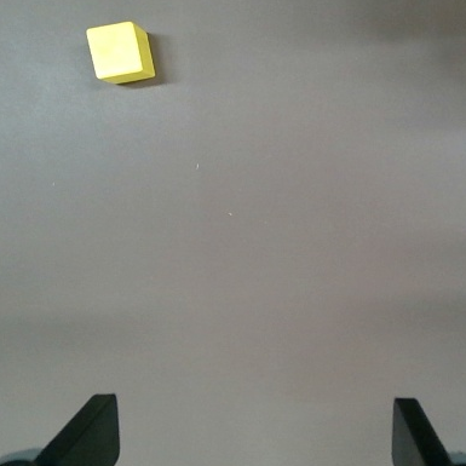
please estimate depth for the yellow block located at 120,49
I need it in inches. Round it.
19
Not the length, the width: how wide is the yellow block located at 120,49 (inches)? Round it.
2
